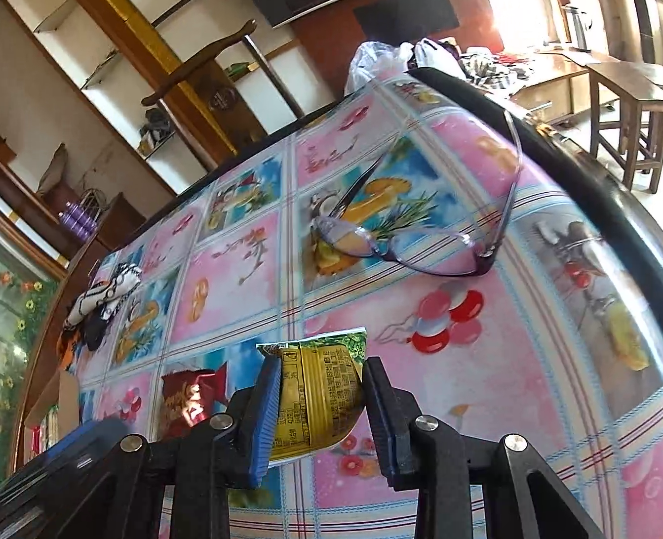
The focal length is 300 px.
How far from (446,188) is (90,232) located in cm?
164.5

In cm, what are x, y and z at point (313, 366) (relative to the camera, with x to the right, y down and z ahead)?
(-0.6, 3.4, 10.3)

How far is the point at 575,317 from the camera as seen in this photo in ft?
0.363

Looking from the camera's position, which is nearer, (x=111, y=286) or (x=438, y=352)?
(x=438, y=352)

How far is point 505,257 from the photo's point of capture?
0.149m

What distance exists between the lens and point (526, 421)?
0.335ft

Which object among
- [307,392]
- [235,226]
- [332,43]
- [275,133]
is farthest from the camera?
[332,43]

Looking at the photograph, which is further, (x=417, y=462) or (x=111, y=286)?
(x=111, y=286)

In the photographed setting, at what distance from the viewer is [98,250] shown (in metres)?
1.179

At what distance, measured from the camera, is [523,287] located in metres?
0.135

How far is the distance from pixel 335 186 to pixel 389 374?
0.189m

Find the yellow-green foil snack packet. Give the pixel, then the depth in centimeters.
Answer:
[319, 389], 9.8 centimeters

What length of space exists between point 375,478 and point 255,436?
0.089m

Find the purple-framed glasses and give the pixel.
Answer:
(423,245)

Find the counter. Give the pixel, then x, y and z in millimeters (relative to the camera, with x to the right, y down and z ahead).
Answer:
(496, 364), at (80, 45, 125)

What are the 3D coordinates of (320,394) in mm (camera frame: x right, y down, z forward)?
(-3, 43, 97)

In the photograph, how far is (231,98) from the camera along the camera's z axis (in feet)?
2.733

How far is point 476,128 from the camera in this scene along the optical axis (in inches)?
8.76

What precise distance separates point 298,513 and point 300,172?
1.068ft

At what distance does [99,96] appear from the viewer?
0.915 meters
